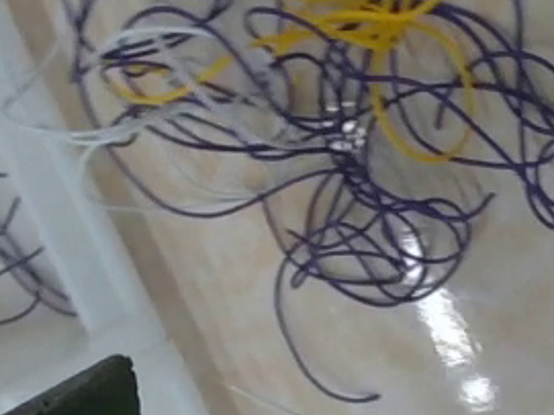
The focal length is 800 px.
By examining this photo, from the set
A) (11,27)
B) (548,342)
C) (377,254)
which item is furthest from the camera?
(11,27)

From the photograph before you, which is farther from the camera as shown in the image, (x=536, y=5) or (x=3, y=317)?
(x=3, y=317)

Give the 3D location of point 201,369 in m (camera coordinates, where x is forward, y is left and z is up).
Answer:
(0.384, 0.035, -0.077)

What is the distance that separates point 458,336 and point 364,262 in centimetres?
4.6

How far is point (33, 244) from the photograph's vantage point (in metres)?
0.409

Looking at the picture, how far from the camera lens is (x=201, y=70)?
32.1 cm

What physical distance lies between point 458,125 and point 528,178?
30 millimetres

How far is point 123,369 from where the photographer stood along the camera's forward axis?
0.464 feet

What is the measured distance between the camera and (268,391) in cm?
36.5

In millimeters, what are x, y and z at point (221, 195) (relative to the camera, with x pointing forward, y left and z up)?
(338, 22, 5)

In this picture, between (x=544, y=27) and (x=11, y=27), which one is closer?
(x=544, y=27)

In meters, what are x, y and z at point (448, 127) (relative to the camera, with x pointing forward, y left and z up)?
(0.272, -0.059, 0.027)

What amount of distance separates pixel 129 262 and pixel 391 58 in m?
0.144

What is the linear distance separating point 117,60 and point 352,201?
11.5 cm

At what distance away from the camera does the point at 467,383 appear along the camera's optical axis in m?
0.305

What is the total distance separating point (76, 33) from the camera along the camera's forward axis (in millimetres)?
348

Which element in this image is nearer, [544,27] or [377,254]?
[544,27]

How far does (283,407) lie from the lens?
0.364 metres

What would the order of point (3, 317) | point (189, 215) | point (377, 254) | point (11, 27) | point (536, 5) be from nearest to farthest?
point (536, 5)
point (377, 254)
point (11, 27)
point (189, 215)
point (3, 317)

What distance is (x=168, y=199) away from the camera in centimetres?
35.5

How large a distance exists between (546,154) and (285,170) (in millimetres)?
104

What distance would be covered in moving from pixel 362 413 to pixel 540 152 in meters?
0.147

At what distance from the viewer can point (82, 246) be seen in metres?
0.337
